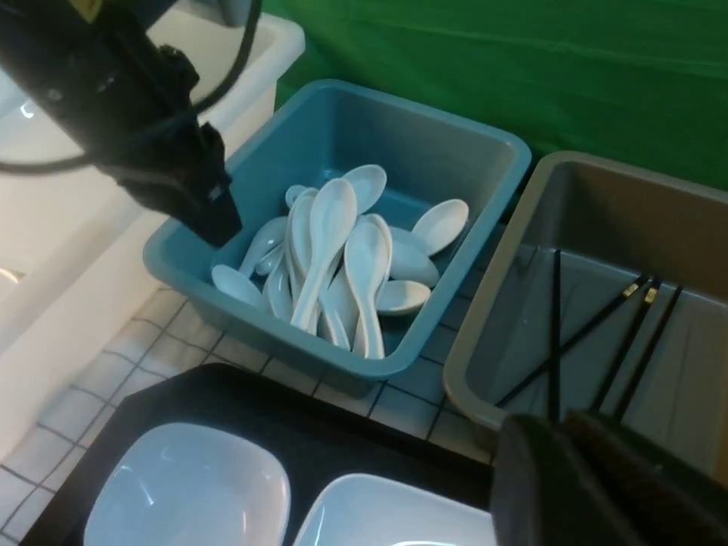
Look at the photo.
Prompt: What does the glossy white ceramic spoon located at (439, 226) measure across?
[A] 1.0 inches
[B] 1.5 inches
Response: B

Prompt: How far into the scene is the glossy white ceramic spoon located at (439, 226), counting from the camera?
[A] 48.2 inches
[B] 25.3 inches
[C] 175.3 inches
[D] 91.9 inches
Response: B

Prompt: What's the biggest dimension of the glossy white ceramic spoon located at (439, 226)?
[A] 2.1 inches
[B] 1.5 inches
Response: A

Prompt: Give me the range from the camera to the plate located at (196, 486).
[A] 19.1 inches
[B] 29.8 inches
Response: A

